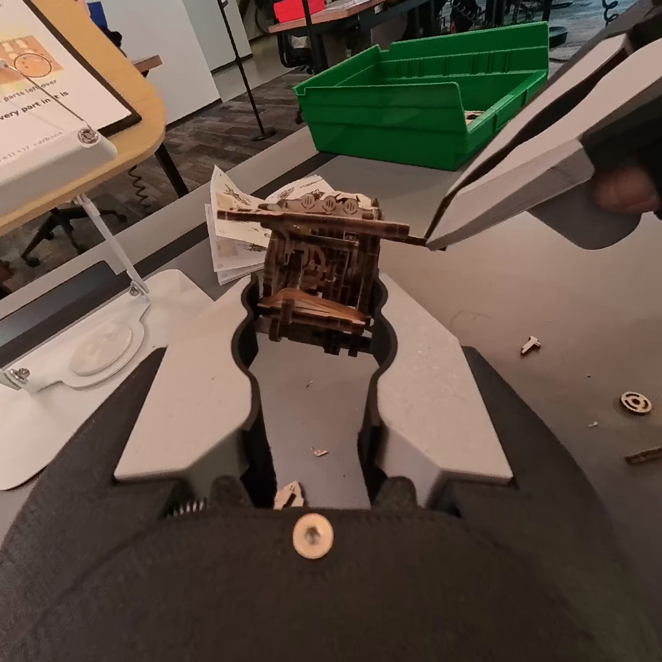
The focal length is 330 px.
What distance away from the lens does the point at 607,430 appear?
0.197m

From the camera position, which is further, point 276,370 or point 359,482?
point 276,370

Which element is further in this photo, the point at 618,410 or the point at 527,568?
the point at 618,410

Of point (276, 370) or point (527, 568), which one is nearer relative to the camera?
point (527, 568)

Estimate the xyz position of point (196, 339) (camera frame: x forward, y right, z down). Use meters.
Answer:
(0.093, -0.039, 0.002)

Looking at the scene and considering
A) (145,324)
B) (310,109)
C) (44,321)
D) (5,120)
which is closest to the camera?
(5,120)

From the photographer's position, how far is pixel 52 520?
0.179 ft

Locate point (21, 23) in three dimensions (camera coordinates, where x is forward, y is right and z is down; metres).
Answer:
(0.216, -0.232, -0.229)

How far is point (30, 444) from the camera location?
10.62 inches

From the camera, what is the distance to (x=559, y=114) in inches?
5.22

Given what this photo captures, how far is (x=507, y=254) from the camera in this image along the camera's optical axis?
301 mm

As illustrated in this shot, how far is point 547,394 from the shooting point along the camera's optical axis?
0.216m

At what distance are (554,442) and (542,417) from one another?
162mm

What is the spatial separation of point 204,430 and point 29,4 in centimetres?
37.1

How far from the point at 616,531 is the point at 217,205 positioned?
414mm

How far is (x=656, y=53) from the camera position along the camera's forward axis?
100 mm

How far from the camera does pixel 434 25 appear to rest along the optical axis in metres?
2.614

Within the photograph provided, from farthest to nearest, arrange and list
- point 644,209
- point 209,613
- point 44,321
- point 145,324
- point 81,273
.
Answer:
point 81,273 > point 44,321 > point 145,324 > point 644,209 > point 209,613

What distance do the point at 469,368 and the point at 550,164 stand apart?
0.264ft

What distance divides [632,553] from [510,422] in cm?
15.5

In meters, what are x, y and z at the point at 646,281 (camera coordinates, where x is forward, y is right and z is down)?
(0.254, 0.233, -0.039)

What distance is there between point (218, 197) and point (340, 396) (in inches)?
11.64

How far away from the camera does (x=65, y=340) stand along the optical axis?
0.350m
